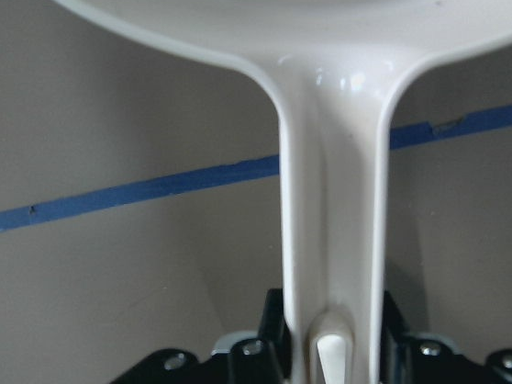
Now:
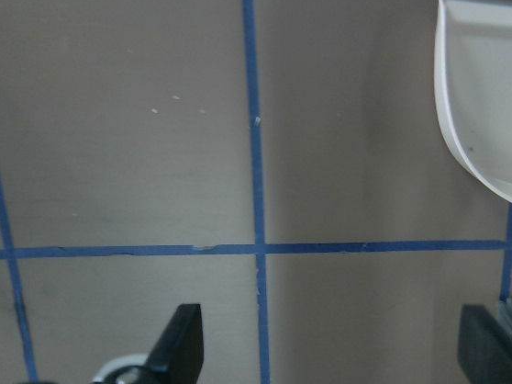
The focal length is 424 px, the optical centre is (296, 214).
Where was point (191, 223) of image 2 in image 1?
out of view
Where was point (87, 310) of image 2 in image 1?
out of view
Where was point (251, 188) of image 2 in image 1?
out of view
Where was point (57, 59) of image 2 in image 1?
out of view
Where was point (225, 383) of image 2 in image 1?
out of view
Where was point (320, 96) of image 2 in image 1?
out of view
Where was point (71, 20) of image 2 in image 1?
out of view
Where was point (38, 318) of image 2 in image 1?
out of view
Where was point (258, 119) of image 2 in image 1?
out of view
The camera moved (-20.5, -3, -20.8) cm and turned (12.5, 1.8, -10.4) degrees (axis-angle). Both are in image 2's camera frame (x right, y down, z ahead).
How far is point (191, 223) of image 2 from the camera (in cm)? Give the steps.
Match in image 1: out of view, so can't triangulate
Estimated depth: about 38.5 cm
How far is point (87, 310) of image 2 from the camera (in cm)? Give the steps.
Match in image 1: out of view, so can't triangulate
Estimated depth: about 40.2 cm
